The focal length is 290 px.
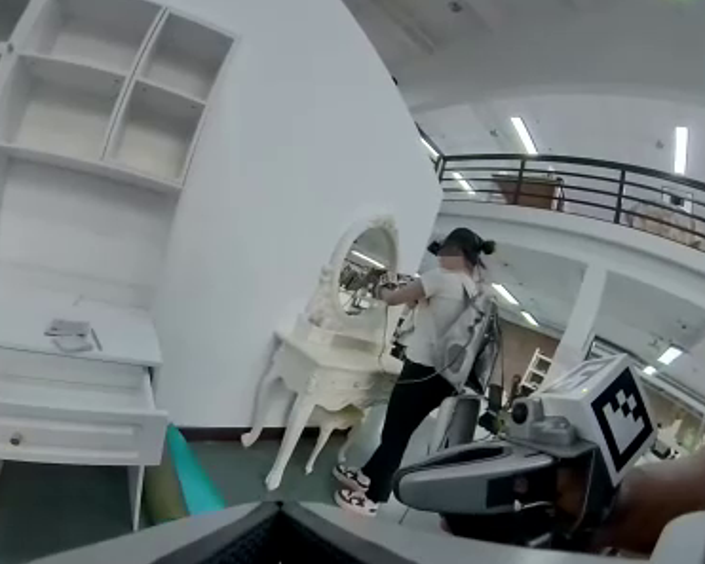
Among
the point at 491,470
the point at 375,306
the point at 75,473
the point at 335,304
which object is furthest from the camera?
the point at 375,306

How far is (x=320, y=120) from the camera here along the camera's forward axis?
4.924 feet

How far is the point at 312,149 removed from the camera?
59.19 inches

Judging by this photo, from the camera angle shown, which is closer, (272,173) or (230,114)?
(230,114)

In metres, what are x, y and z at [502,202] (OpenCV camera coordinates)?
(2.235, -1.237, 4.382)

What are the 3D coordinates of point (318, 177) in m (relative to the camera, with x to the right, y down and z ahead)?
(-0.164, -0.558, 1.554)

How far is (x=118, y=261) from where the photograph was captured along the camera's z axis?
0.961 metres

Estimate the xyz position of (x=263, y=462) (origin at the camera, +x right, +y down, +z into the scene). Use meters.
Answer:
(-0.492, 1.054, 1.402)

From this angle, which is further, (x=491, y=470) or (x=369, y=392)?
(x=369, y=392)

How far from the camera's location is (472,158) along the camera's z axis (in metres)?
4.342

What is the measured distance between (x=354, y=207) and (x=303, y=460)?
5.231 ft

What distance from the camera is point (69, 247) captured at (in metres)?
0.821

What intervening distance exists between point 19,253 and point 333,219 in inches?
59.82

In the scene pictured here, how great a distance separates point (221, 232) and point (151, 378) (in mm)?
804

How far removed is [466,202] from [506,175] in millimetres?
708

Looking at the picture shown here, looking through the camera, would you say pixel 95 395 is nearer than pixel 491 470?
No

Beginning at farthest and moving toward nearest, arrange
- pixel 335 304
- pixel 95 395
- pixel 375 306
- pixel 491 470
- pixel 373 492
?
pixel 375 306 > pixel 335 304 > pixel 373 492 > pixel 95 395 > pixel 491 470

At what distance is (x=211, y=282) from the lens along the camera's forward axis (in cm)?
126.6

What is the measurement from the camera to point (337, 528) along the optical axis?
0.221 ft

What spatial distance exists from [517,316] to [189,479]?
6.676 metres

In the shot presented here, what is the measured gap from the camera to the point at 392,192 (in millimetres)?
1932

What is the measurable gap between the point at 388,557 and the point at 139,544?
0.218 ft

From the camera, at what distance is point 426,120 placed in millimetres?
4407
